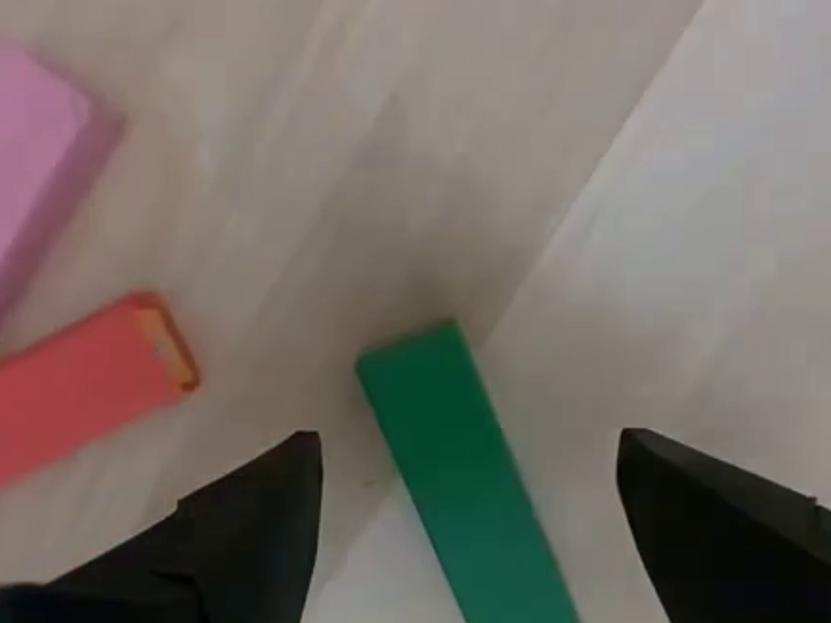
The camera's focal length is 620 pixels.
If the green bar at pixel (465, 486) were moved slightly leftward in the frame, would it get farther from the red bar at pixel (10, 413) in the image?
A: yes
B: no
B: no

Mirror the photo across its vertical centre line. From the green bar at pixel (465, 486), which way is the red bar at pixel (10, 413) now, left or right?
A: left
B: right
B: right

